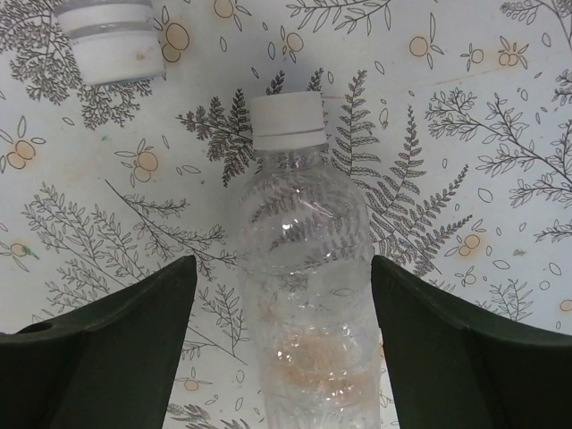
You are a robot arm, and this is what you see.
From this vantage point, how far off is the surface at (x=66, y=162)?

about 18 cm

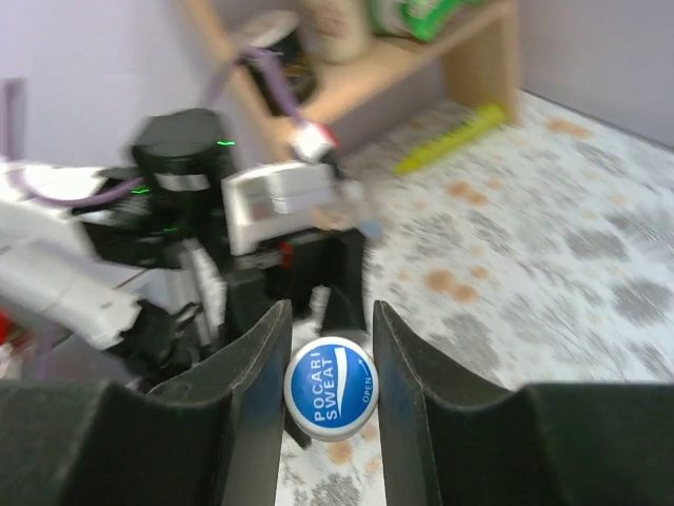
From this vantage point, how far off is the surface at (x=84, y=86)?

about 62 cm

